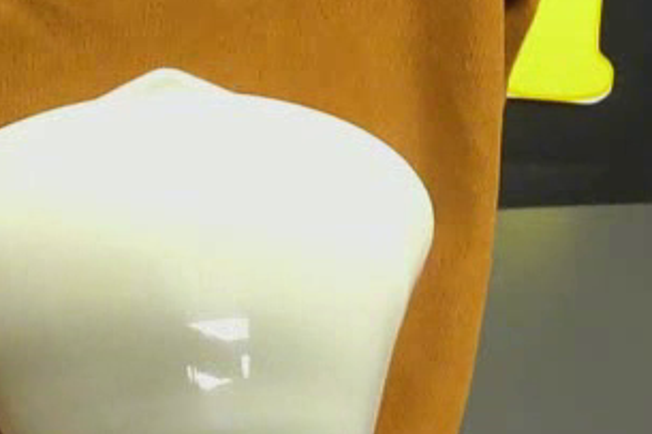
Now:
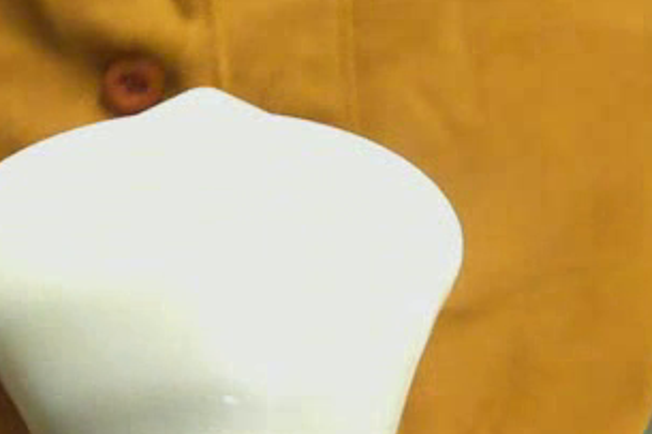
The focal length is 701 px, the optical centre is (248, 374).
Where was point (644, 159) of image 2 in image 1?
[348, 0]
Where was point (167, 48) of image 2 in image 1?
out of view
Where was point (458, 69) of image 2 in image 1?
out of view
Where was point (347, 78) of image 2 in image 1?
out of view
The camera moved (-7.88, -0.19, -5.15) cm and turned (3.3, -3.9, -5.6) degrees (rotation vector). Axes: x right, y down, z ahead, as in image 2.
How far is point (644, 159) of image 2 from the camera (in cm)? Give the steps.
Match in image 1: (348, 0)
Lens distortion: too large to triangulate
Depth ≈ 16.9 cm
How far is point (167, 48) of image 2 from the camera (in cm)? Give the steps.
Match in image 1: out of view, so can't triangulate
Depth ≈ 14.2 cm
